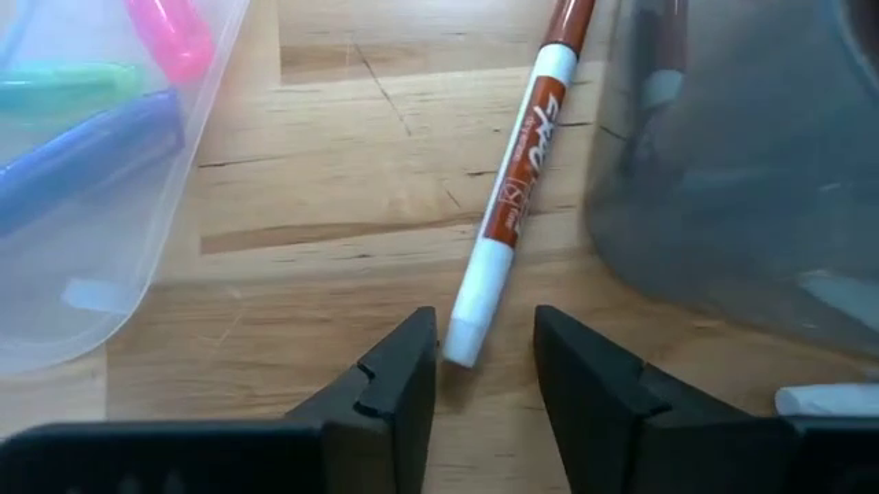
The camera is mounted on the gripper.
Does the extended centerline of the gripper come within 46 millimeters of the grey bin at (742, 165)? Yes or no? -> no
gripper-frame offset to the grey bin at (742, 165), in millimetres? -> right 76 millimeters, then up 33 millimeters, then forward 33 millimeters
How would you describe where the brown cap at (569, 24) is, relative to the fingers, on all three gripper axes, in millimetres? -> right 26 millimeters, then up 72 millimeters, then forward 51 millimeters
